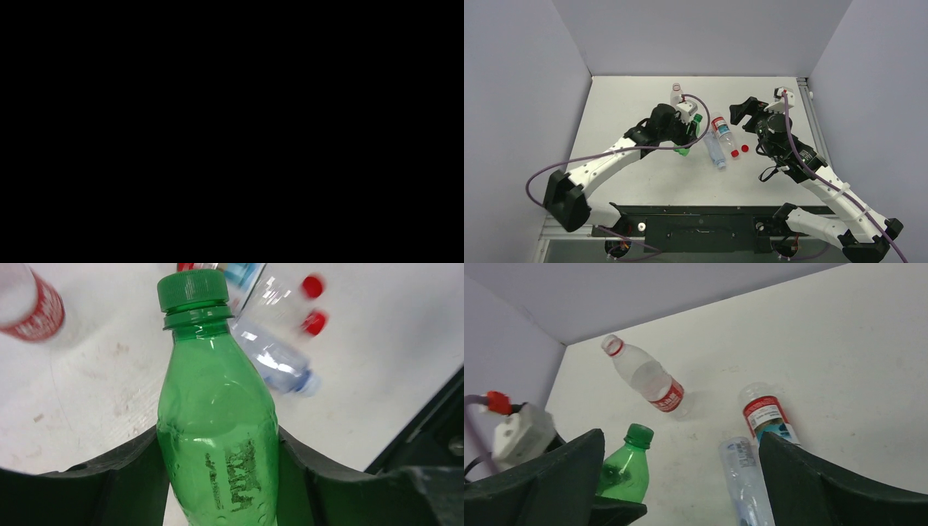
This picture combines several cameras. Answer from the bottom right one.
### With point column 850, row 473 as zero, what's the depth of point column 603, row 300? Use m. Leave out the unit.
0.659

### Can you tell if the standing bottle near column 643, row 376 is more than 0.75 m away from the camera?
no

### Tell me: point column 675, row 324 or the green bottle near column 624, row 479, which is nearer the camera?
green bottle near column 624, row 479

### Need to know the nearer one: point column 682, row 442 or point column 560, row 389.
point column 682, row 442

### How far off is point column 551, row 390 from whoever took this picture? Use m. Leave out the unit.
0.878

